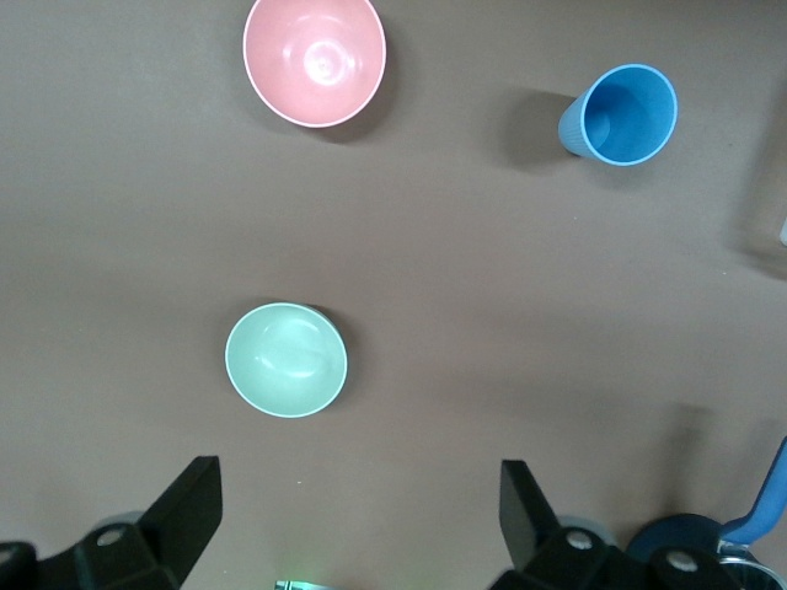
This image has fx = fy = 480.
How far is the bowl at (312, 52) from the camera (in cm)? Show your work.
Real size ≈ 13.2 cm
Edges: (246, 63), (384, 63)
Size in the image = 384 - 246 = 138 px
Depth = focal length * real size / size in the image = 480 * 13.2 / 138 = 45.9 cm
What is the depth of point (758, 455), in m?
0.603
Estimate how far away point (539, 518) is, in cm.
11.5
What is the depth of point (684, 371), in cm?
57.6
